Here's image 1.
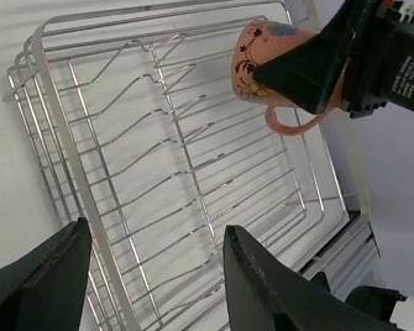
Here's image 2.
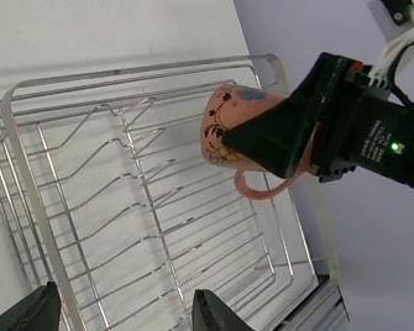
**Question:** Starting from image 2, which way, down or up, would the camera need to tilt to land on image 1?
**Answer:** down

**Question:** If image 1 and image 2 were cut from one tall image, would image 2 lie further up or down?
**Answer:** up

